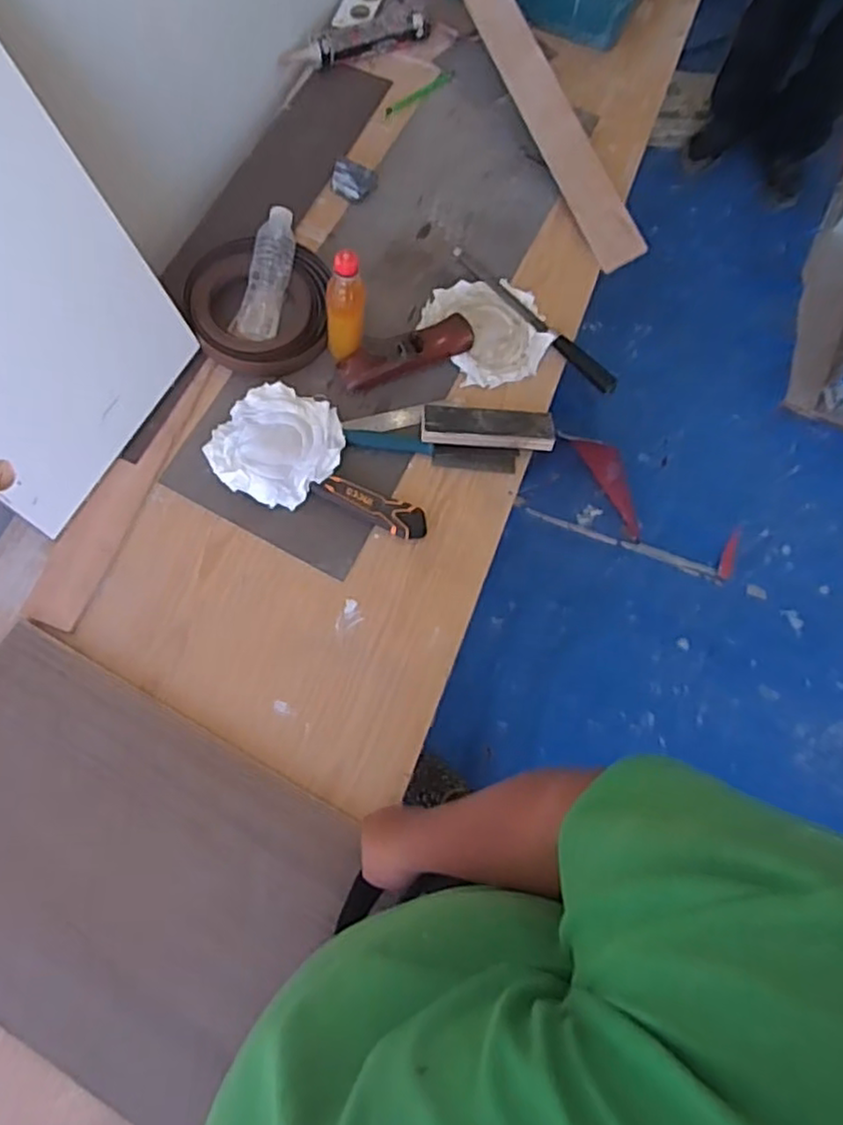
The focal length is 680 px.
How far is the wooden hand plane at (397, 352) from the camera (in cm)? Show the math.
Edges: (338, 376), (471, 327)
True size ≈ 20.4 cm
Apparent size = sqrt((471 - 338)^2 + (376 - 327)^2) = 142 px
Depth = focal length * true size / apparent size = 680 * 20.4 / 142 = 97.7 cm
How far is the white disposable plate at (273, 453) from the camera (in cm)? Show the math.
Edges: (313, 397), (233, 492)
True size ≈ 16.6 cm
Apparent size = sqrt((313 - 233)^2 + (492 - 397)^2) = 124 px
Depth = focal length * true size / apparent size = 680 * 16.6 / 124 = 91.0 cm
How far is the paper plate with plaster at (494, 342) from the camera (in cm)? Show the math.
Edges: (430, 297), (534, 375)
True size ≈ 19.3 cm
Apparent size = sqrt((534 - 430)^2 + (375 - 297)^2) = 130 px
Depth = focal length * true size / apparent size = 680 * 19.3 / 130 = 101.0 cm
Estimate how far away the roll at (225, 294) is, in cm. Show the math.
Edges: (182, 308), (325, 309)
True size ≈ 20.8 cm
Apparent size = sqrt((325 - 182)^2 + (309 - 308)^2) = 143 px
Depth = focal length * true size / apparent size = 680 * 20.8 / 143 = 98.9 cm
